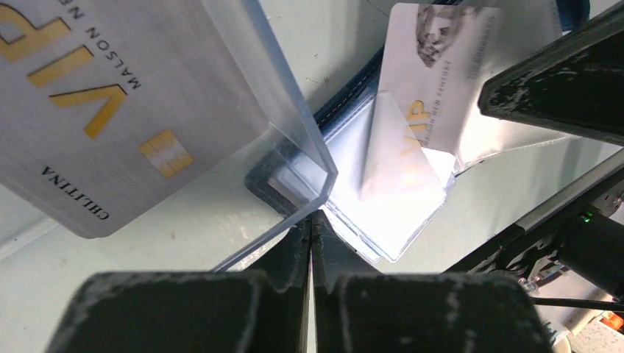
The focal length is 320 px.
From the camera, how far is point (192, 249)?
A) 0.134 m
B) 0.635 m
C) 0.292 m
A
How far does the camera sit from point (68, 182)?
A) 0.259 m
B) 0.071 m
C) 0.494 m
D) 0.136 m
B
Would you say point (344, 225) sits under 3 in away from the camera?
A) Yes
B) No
B
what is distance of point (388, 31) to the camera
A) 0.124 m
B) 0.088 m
A
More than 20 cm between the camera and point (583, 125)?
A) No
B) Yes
A
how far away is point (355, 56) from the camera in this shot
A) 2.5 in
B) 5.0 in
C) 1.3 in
B
